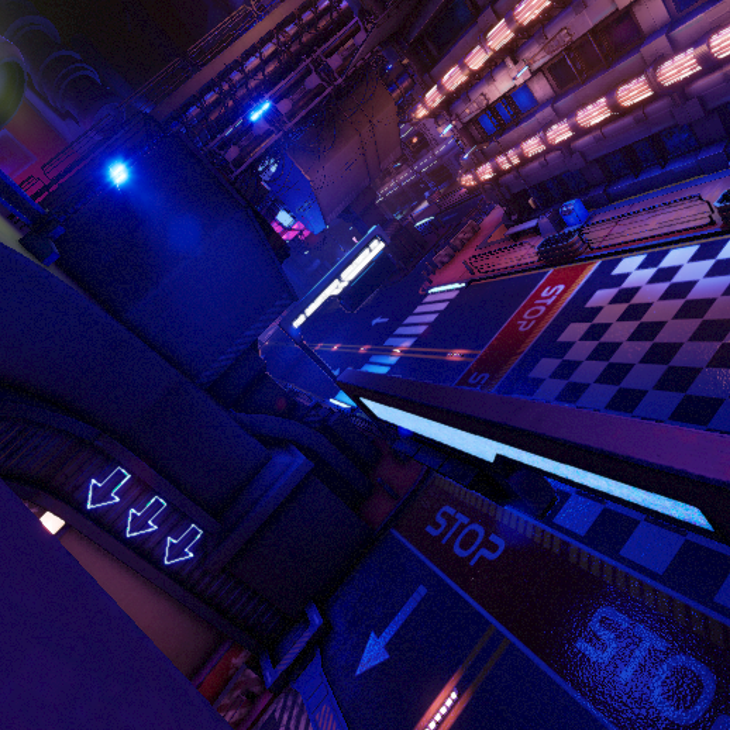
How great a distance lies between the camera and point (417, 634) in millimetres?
11691

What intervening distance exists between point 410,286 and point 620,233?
18.8 m

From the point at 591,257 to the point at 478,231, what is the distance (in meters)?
14.9

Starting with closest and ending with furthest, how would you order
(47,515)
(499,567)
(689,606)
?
(689,606) < (499,567) < (47,515)

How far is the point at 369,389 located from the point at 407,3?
21452mm

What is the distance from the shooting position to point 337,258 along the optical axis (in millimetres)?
69204

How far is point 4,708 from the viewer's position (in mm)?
820

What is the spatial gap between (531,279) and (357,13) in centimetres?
1679

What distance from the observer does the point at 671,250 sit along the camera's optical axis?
16.7m

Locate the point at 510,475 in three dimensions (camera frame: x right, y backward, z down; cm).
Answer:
(138, -436, 106)

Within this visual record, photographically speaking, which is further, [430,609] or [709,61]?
[709,61]

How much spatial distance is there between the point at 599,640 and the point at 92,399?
13.1 metres

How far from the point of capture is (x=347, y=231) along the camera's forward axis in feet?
232

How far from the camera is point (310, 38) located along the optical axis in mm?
30713

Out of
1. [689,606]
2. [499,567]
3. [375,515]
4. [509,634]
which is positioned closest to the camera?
[689,606]

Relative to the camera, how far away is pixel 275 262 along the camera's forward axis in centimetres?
1575

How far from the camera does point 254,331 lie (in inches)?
668

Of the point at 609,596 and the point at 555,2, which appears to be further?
the point at 555,2

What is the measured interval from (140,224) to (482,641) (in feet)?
45.5

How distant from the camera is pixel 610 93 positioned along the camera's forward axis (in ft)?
58.5

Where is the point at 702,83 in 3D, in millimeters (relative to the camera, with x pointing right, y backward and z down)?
(11600, -16384, -9696)

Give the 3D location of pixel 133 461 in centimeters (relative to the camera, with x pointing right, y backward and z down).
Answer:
(-677, -1273, 282)
